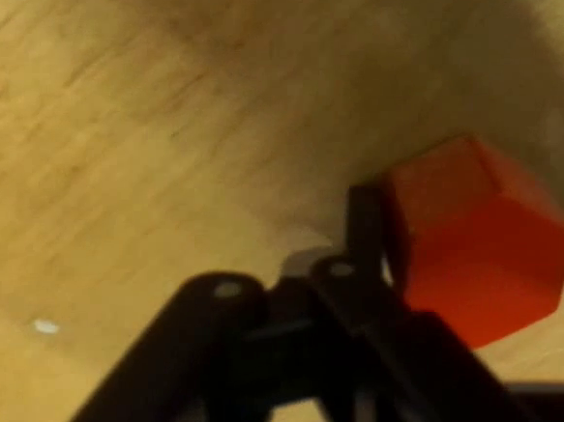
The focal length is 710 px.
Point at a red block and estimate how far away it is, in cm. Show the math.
Location: (491, 263)
Edge pixels: (434, 149), (520, 327)
Apparent span = √((520 − 434)² + (327 − 149)²) = 198 px
True span ≈ 4.2 cm
Depth = focal length × true span / apparent span = 710 × 4.2 / 198 = 15.1 cm
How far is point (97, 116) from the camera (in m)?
0.145
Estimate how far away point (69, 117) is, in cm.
14.4
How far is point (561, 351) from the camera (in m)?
0.195
